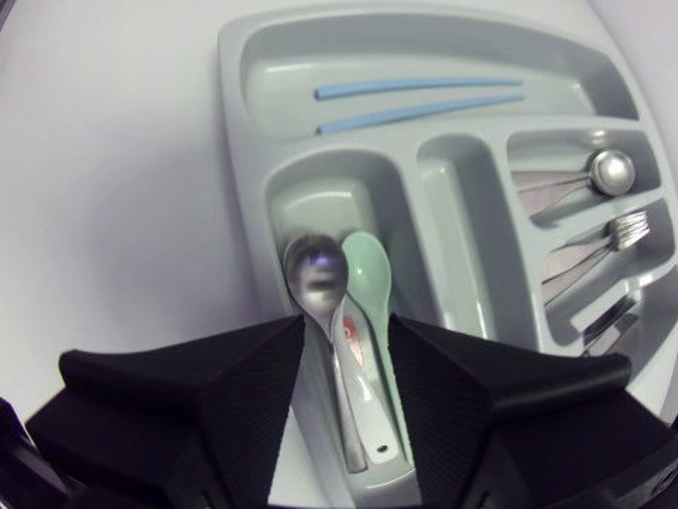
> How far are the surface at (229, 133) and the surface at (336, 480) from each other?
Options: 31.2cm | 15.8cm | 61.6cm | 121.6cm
15.8cm
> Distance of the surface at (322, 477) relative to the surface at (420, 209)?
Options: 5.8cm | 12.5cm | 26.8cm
12.5cm
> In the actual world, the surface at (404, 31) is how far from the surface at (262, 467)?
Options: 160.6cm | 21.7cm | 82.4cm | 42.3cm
21.7cm
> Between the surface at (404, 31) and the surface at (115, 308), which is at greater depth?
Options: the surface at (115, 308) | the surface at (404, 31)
the surface at (404, 31)
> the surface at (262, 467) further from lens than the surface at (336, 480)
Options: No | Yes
No
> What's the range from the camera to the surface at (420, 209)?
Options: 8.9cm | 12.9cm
12.9cm
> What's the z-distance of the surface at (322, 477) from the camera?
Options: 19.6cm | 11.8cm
11.8cm
